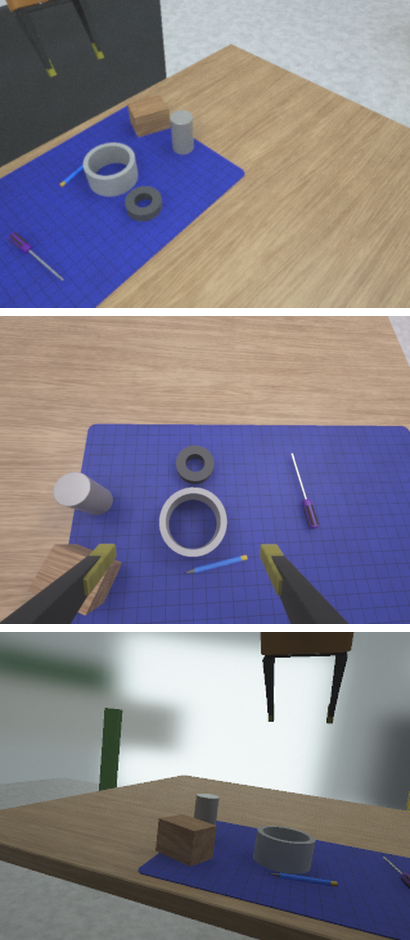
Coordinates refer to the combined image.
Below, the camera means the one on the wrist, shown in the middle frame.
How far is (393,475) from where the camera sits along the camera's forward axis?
1.264ft

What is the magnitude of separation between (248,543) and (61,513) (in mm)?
297

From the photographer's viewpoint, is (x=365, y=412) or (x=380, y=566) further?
(x=365, y=412)

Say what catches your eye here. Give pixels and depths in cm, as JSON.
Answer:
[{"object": "block", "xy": [63, 562], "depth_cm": 25.2}, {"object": "pen", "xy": [217, 564], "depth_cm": 30.7}, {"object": "screwdriver", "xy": [307, 503], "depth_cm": 34.0}, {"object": "cylinder", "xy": [82, 494], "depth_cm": 25.4}]

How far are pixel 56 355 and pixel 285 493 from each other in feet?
1.728

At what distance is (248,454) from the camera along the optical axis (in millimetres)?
378

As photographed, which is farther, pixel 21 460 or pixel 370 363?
pixel 370 363

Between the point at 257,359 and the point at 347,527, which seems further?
the point at 257,359

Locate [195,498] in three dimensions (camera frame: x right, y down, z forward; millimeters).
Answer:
(-15, 46, 333)

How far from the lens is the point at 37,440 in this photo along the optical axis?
1.184 ft

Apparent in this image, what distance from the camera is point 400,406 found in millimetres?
445

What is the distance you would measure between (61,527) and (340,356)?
66.0 centimetres

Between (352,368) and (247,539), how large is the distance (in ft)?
1.501

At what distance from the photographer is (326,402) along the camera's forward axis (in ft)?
1.422

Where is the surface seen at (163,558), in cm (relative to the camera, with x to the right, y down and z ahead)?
(-6.2, 13.3, 31.1)

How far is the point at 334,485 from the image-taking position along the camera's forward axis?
0.371 meters

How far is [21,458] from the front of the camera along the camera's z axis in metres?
0.348

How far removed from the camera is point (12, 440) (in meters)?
0.358
